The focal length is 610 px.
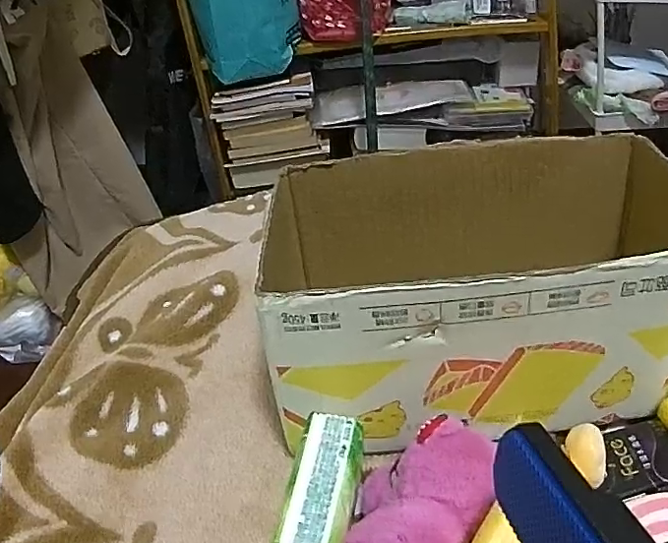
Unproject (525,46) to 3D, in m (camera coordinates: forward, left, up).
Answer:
(1.106, -0.391, 0.437)

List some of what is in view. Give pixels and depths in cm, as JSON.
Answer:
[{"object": "pink plush", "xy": [404, 520], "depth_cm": 24.5}, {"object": "green carton", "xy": [316, 501], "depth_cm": 24.8}, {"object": "open cardboard box", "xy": [503, 294], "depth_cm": 25.9}]

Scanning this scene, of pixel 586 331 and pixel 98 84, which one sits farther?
pixel 98 84

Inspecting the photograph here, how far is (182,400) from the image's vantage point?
1.274 feet

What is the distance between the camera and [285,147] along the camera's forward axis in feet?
3.74

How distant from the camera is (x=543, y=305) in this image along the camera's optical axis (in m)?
0.26

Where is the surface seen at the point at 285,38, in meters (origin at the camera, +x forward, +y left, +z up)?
(1.021, 0.078, 0.412)

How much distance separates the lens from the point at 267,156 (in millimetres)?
1149

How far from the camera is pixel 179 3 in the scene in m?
0.98

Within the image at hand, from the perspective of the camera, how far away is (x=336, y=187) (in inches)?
15.21

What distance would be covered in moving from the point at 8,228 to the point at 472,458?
0.94 m

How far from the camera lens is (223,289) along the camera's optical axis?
1.576 ft

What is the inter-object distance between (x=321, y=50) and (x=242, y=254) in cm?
65.3

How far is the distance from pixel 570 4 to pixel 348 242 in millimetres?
937

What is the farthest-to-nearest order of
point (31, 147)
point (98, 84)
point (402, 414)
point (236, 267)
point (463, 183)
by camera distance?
point (98, 84) > point (31, 147) > point (236, 267) > point (463, 183) > point (402, 414)

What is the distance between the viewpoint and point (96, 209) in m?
1.09

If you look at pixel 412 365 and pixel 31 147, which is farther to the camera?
pixel 31 147
